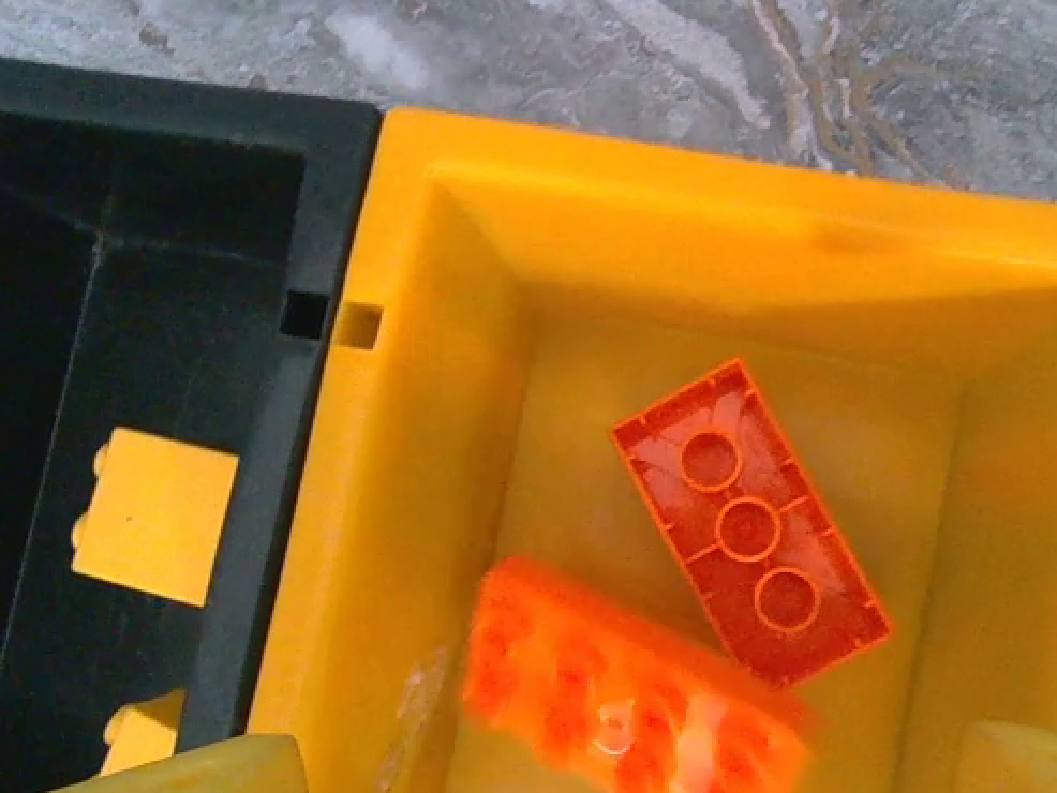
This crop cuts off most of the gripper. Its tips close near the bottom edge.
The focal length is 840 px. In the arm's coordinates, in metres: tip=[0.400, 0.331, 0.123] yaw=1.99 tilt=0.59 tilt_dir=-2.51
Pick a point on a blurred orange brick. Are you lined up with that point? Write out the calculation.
Blurred orange brick: pixel (639, 708)
Where the gripper would land: (672, 696)
Offset right in the picture ≈ -0.005 m
Offset up in the picture ≈ -0.002 m
Picture right, in the arm's axes = (cos(yaw), sin(yaw)) = (cos(1.99), sin(1.99)) = (-0.407, 0.913)
Picture up, in the arm's axes = (-sin(yaw), cos(yaw)) = (-0.913, -0.407)
Move = offset right × picture right + offset up × picture up = -0.005 × (-0.407, 0.913) + (-0.002) × (-0.913, -0.407) = (0.004, -0.004) m
Target = tip + move = (0.400, 0.331) + (0.004, -0.004) = (0.404, 0.327) m
Distance to move = √(0.004² + (-0.004)²) = 0.006 m
Lined up (within 0.02 m)? 0.006 < 0.02, so yes
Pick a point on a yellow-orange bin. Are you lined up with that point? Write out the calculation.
Yellow-orange bin: pixel (787, 204)
Where the gripper would land: (672, 696)
Offset right in the picture ≈ 0.022 m
Offset up in the picture ≈ 0.073 m
Picture right, in the arm's axes = (cos(yaw), sin(yaw)) = (cos(1.99), sin(1.99)) = (-0.407, 0.913)
Picture up, in the arm's axes = (-sin(yaw), cos(yaw)) = (-0.913, -0.407)
Move = offset right × picture right + offset up × picture up = 0.022 × (-0.407, 0.913) + 0.073 × (-0.913, -0.407) = (-0.076, -0.010) m
Target = tip + move = (0.400, 0.331) + (-0.076, -0.010) = (0.324, 0.321) m
Distance to move = √((-0.076)² + (-0.010)²) = 0.077 m
Lined up (within 0.02 m)? 0.077 ≥ 0.02, so no
